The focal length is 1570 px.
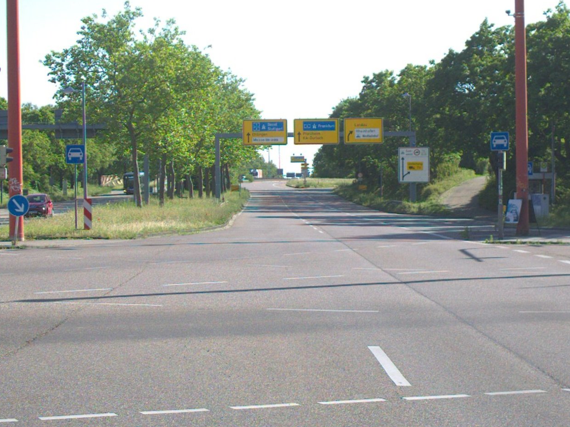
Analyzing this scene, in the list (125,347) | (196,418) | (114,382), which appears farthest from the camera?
(125,347)

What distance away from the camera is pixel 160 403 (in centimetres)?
1164

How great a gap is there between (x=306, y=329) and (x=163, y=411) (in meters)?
6.42

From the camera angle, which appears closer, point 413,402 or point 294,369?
point 413,402

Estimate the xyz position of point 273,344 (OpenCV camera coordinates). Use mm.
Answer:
(-119, 1320, 15942)

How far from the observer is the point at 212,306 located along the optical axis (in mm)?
20612

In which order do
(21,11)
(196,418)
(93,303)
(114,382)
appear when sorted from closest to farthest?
1. (196,418)
2. (114,382)
3. (93,303)
4. (21,11)

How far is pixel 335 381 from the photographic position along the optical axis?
12958mm

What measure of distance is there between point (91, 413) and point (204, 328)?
6.51 meters

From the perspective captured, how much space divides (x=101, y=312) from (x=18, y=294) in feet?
12.5

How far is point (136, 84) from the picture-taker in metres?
79.0

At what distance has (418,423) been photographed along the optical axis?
34.8 ft

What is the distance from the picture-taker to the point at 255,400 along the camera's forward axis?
38.4 ft

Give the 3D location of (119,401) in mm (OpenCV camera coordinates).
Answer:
(-1238, 1399, 11682)

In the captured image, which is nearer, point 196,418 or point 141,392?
point 196,418

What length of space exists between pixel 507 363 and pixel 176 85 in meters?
66.5

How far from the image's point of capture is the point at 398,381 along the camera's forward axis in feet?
42.9

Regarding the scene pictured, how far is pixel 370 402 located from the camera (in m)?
11.7

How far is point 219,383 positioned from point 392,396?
160 cm

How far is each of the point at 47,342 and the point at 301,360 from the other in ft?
10.00

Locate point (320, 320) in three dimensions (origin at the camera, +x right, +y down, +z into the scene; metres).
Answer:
(0.42, 1.27, 18.79)

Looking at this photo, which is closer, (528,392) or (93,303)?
(528,392)

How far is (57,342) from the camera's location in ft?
52.5
